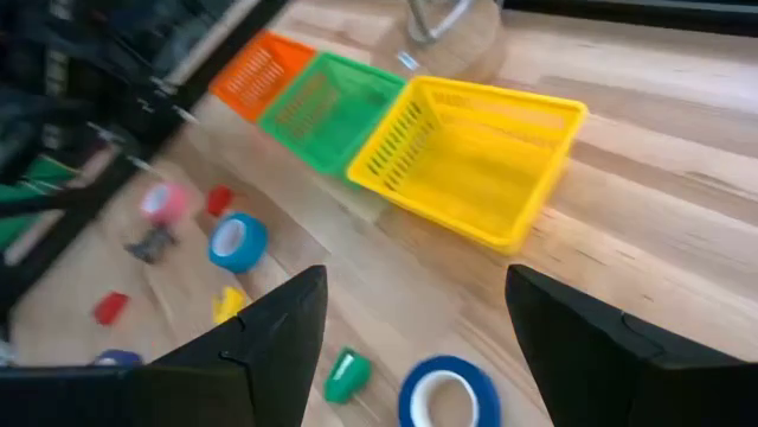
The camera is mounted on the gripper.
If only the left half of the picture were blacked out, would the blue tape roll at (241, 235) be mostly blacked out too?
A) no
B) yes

B

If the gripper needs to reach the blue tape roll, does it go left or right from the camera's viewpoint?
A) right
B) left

B

